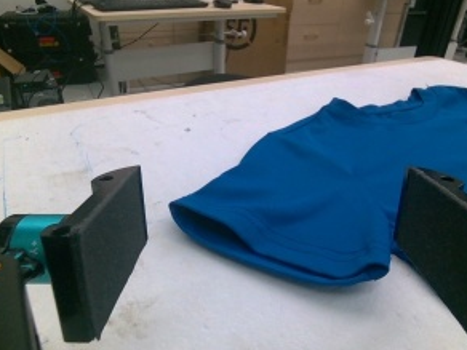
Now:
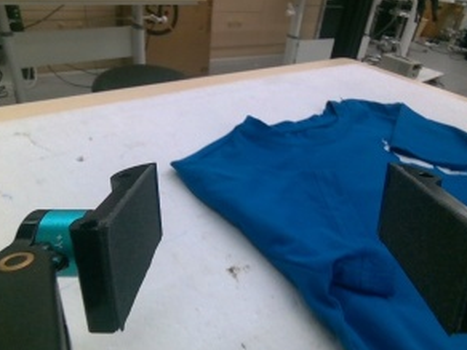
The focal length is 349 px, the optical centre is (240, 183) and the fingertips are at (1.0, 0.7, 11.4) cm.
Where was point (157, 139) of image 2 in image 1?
[251, 117]
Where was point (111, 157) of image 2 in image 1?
[212, 129]
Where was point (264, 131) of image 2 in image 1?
[350, 111]
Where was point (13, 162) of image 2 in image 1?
[136, 130]
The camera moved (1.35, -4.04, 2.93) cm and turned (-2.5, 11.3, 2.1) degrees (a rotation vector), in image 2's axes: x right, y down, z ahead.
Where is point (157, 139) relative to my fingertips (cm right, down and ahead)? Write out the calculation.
In image 1: (251, 117)
Lens distortion: small
With the camera's turn undone = (251, 117) rotated by (2.5, -11.3, -2.1) degrees = (179, 101)
Shift in y = 101 - 139 = -38 px
Pixels from centre = 101 - 183 = -82 px
Depth = (focal length * move down - pixels from centre * move ahead) / shift = (349 * (-4.04) - (-82) * 2.93) / (-38) = (-1409.96 - (-240.26)) / (-38) = -1169.7 / (-38) = 30.8 cm
Right of the camera = (x - centre x) * depth / focal length = (157 - 240) * 30.8 / 349 = -7.3 cm
Down from the camera = (y - centre y) * depth / focal length = (139 - 183) * 30.8 / 349 = -3.9 cm
Offset = (right, down, depth) - fingertips = (-7.3, -3.9, 30.8) - (1.0, 0.7, 11.4) = (-8.3, -4.6, 19.4) cm
Between the fingers? no
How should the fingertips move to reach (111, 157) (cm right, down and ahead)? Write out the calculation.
In image 1: (212, 129)
Lens distortion: small
With the camera's turn undone = (212, 129) rotated by (2.5, -11.3, -2.1) degrees = (138, 113)
Shift in y = 113 - 157 = -44 px
Pixels from centre = 113 - 183 = -70 px
Depth = (focal length * move down - pixels from centre * move ahead) / shift = (349 * (-4.04) - (-70) * 2.93) / (-44) = (-1409.96 - (-205.1)) / (-44) = -1204.86 / (-44) = 27.4 cm
Right of the camera = (x - centre x) * depth / focal length = (111 - 240) * 27.4 / 349 = -10.1 cm
Down from the camera = (y - centre y) * depth / focal length = (157 - 183) * 27.4 / 349 = -2.0 cm
Offset = (right, down, depth) - fingertips = (-10.1, -2.0, 27.4) - (1.0, 0.7, 11.4) = (-11.1, -2.7, 16.0) cm
Between the fingers? no
